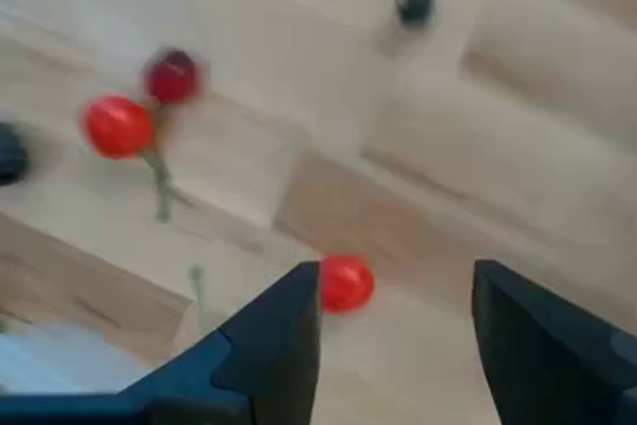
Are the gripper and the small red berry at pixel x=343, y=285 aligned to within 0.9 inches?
No

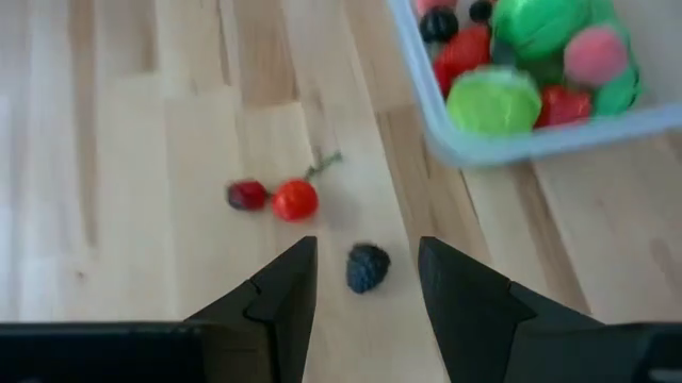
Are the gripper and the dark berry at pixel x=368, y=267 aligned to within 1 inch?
No

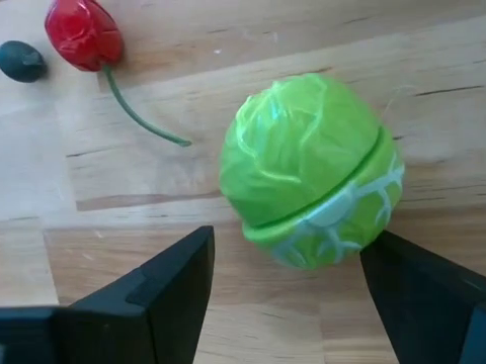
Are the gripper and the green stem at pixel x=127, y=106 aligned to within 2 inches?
No

